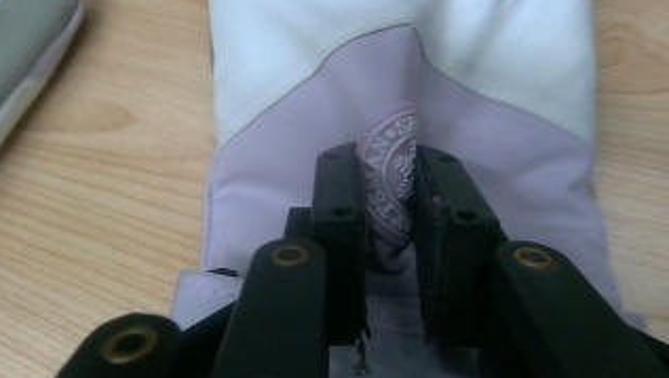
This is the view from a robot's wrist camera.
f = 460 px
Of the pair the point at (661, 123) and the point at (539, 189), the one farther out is the point at (661, 123).
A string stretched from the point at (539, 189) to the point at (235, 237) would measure 7.0 centimeters.
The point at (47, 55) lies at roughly 15.3 centimeters from the camera.
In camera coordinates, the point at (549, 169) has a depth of 10.7 centimeters.
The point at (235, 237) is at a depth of 10.3 centimeters.
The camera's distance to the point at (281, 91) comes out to 10.2 centimeters.
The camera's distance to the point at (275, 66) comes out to 10.2 centimeters.
